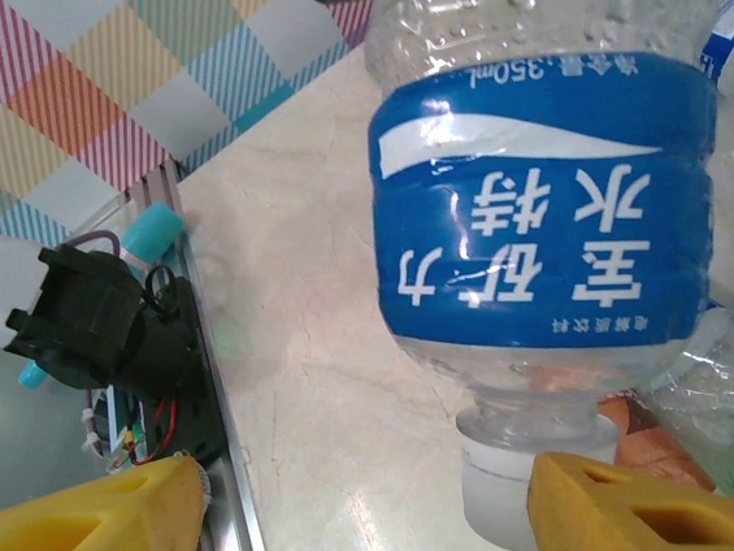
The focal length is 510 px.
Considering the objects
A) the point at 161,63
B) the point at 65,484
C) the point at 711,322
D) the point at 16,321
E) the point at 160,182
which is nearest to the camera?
the point at 711,322

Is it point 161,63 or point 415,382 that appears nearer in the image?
point 415,382

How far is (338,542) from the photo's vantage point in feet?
1.02

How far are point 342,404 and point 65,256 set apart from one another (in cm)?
21.3

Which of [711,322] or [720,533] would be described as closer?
[720,533]

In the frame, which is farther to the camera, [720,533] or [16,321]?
[16,321]

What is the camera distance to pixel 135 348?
378 millimetres

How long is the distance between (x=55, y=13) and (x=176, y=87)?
0.434 feet

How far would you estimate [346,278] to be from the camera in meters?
0.42

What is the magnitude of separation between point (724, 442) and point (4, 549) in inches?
10.33

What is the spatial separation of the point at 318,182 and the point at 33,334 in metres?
0.27

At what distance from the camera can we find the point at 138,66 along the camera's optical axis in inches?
22.09

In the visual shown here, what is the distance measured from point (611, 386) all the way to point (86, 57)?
610 millimetres

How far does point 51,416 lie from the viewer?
50.0 cm

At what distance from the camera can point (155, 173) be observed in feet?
2.12

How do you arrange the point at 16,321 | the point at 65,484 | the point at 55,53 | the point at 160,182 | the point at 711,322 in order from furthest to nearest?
the point at 160,182
the point at 55,53
the point at 65,484
the point at 16,321
the point at 711,322

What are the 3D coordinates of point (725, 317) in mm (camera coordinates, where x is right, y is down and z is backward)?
(166, 20, -237)

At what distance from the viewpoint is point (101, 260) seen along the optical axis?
0.36 metres

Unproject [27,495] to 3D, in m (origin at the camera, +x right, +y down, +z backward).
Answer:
(-0.315, 0.205, -0.457)

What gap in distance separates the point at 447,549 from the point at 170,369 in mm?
251

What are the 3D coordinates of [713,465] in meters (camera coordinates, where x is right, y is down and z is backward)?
(0.158, 0.087, -0.231)

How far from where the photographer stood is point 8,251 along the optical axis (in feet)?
1.04

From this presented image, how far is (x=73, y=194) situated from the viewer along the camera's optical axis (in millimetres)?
632
